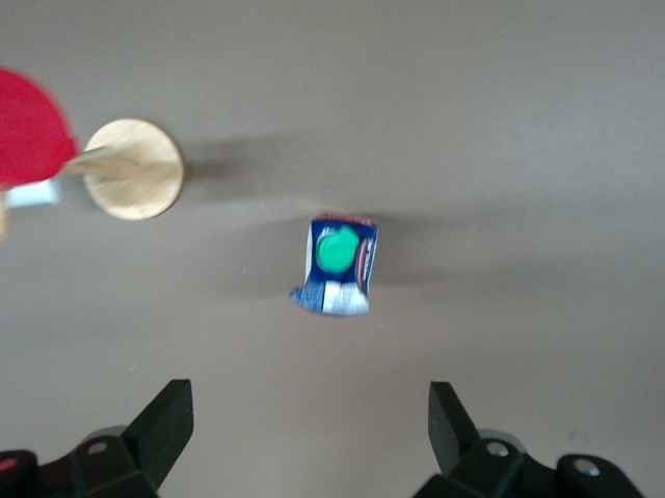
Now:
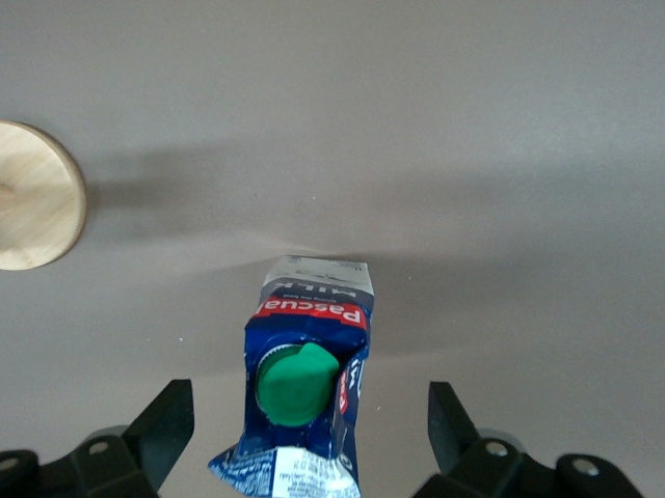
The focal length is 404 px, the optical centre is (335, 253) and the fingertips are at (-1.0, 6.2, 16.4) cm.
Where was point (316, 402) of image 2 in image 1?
[347, 260]
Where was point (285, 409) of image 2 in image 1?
[331, 261]
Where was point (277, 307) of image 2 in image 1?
[326, 217]
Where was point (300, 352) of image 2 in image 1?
[340, 232]
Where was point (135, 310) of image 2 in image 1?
[213, 250]
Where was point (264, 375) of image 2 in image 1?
[321, 243]
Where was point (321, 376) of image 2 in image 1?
[350, 244]
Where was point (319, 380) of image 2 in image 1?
[349, 247]
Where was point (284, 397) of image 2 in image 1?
[331, 254]
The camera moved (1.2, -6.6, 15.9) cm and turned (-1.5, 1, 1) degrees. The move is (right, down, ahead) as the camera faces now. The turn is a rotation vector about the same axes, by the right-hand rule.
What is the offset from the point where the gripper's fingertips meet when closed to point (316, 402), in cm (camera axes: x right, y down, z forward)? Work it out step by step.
Same point in image 1: (347, 260)
Lens distortion: small
Without the rotation = (347, 260) rotated by (1.5, -1, -1) degrees = (340, 249)
Parallax in y = 249 - 402 = -153 px
Pixels from centre = 249 - 253 = -4 px
Depth = (focal length · move down - pixels from centre · move ahead) / parallax = (404 · (-6.6) - (-4) · 15.9) / (-153) = (-2666.4 - (-63.6)) / (-153) = -2602.8 / (-153) = 17.0 cm
Right of the camera = (x - centre x) · depth / focal length = (316 - 335) · 17.0 / 404 = -0.8 cm
Down from the camera = (y - centre y) · depth / focal length = (402 - 253) · 17.0 / 404 = 6.3 cm
From the fingertips = (right, down, depth) - fingertips = (-0.8, 6.3, 17.0) - (-1.0, 6.2, 16.4) = (0.2, 0.1, 0.6) cm
If I closed now, would that point be between the fingertips? maybe
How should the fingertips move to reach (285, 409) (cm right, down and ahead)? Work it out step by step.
Same point in image 1: (331, 261)
Lens distortion: small
Without the rotation = (331, 261) rotated by (1.5, -1, -1) degrees = (324, 251)
Parallax in y = 251 - 409 = -158 px
Pixels from centre = 251 - 253 = -2 px
Depth = (focal length · move down - pixels from centre · move ahead) / parallax = (404 · (-6.6) - (-2) · 15.9) / (-158) = (-2666.4 - (-31.8)) / (-158) = -2634.6 / (-158) = 16.7 cm
Right of the camera = (x - centre x) · depth / focal length = (285 - 335) · 16.7 / 404 = -2.1 cm
Down from the camera = (y - centre y) · depth / focal length = (409 - 253) · 16.7 / 404 = 6.4 cm
From the fingertips = (right, down, depth) - fingertips = (-2.1, 6.4, 16.7) - (-1.0, 6.2, 16.4) = (-1.1, 0.2, 0.3) cm
If I closed now, would that point be between the fingertips? yes
